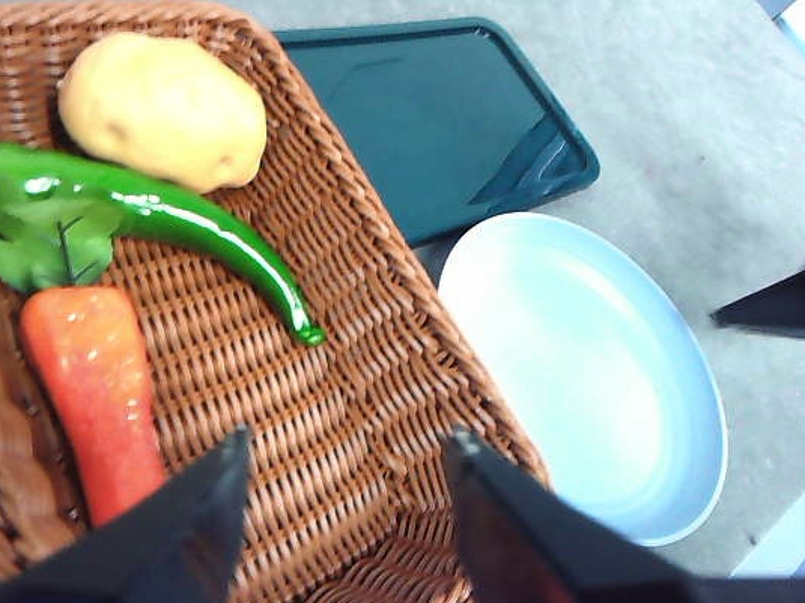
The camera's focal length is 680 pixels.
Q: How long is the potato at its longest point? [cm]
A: ~8.9 cm.
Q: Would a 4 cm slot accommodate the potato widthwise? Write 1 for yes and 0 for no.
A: 0
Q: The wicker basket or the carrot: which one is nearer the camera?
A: The carrot.
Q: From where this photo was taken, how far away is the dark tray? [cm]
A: ~47.1 cm.
